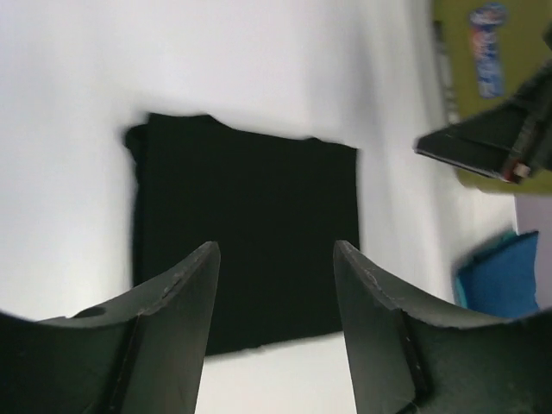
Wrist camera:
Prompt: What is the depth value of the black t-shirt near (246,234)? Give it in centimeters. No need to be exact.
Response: Roughly 35 cm.

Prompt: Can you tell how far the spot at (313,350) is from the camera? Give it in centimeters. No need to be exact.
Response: Around 41 cm.

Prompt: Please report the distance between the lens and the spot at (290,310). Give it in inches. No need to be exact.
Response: Depth: 15 in.

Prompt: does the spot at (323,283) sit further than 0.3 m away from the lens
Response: Yes.

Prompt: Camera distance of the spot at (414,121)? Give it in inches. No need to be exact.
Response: It's about 20 in away.

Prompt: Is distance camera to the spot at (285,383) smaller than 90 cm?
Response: Yes.

